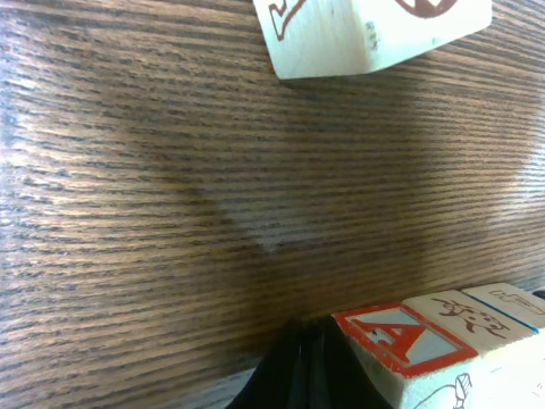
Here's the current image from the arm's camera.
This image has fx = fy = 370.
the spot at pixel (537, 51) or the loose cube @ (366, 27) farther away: the spot at pixel (537, 51)
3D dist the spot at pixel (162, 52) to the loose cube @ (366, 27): 3.7 centimetres
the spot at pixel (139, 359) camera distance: 8.1 centimetres
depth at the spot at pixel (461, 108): 10.5 centimetres
